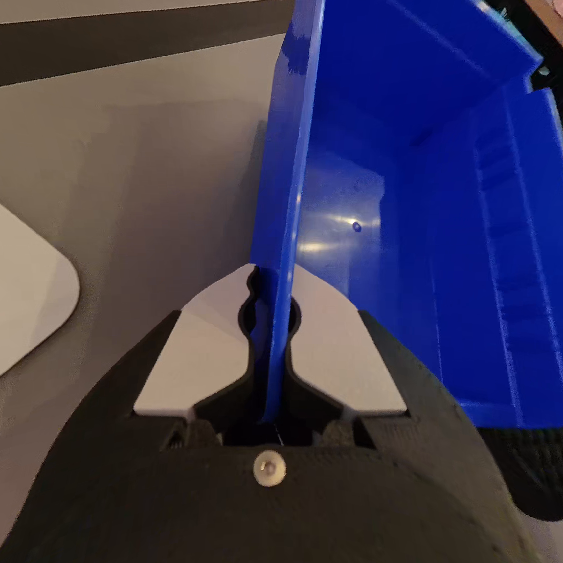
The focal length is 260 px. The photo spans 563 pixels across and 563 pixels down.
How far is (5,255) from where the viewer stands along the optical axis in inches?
5.28

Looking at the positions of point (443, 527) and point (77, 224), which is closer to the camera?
point (443, 527)

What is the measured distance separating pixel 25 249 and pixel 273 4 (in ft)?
1.231

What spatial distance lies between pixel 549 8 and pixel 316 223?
1.425 meters

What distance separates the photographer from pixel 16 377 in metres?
0.124

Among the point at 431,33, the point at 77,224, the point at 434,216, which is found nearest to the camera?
the point at 77,224

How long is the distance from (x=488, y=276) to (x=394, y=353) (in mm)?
196

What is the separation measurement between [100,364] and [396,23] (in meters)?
0.312

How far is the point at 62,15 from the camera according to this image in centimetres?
19.6

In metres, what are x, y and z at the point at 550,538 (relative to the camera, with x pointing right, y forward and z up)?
(0.229, 0.234, -0.221)

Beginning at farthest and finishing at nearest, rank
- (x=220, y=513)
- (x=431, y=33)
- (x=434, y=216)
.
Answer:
(x=434, y=216) → (x=431, y=33) → (x=220, y=513)

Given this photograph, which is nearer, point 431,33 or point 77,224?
point 77,224

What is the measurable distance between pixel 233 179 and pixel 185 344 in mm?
171

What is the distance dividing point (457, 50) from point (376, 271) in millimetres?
187

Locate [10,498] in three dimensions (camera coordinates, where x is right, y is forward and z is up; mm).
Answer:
(-121, 110, -97)

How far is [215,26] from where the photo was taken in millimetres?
263

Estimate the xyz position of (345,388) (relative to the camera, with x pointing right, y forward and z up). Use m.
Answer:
(0.016, 0.068, -0.027)

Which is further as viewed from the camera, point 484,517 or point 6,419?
point 6,419

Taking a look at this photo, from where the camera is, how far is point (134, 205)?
0.175m

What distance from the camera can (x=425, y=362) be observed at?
0.227 metres

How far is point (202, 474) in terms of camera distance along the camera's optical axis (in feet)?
0.154

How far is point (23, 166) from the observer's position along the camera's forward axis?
0.505ft

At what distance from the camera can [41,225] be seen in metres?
0.148
